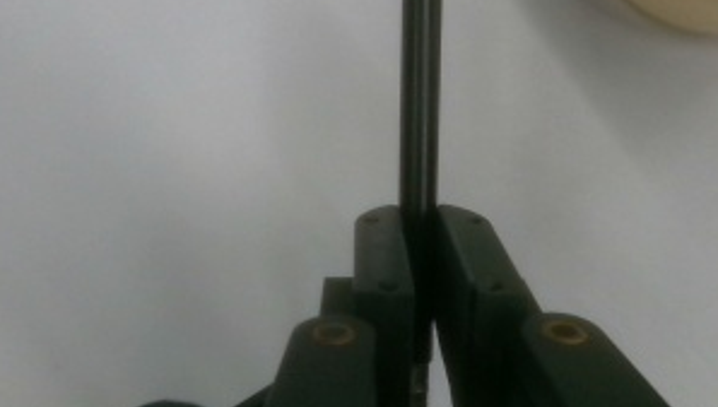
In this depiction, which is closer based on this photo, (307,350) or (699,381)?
(307,350)

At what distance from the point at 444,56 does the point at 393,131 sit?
0.029m

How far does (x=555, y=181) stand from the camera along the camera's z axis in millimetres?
167

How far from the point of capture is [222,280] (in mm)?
163

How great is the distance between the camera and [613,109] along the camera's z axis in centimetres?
16.8

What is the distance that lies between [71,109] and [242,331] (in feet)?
0.281

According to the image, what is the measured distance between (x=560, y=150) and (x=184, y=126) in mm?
119

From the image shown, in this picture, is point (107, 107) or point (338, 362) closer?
point (338, 362)

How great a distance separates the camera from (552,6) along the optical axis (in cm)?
16.7

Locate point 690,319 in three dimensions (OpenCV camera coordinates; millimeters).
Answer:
(109, 38, 169)

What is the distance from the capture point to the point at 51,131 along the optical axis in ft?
0.526

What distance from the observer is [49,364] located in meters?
0.160

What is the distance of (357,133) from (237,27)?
0.162 ft

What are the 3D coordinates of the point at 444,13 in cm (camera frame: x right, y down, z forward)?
(2.7, -6.0, 16.6)

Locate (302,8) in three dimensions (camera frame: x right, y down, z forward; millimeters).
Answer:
(-18, -61, 164)

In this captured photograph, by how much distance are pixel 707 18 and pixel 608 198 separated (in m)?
0.059

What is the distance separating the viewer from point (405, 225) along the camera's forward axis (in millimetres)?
92

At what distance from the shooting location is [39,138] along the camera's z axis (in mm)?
160

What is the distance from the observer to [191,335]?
0.532 feet

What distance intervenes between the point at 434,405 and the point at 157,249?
0.327 ft

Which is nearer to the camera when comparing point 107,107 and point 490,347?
point 490,347
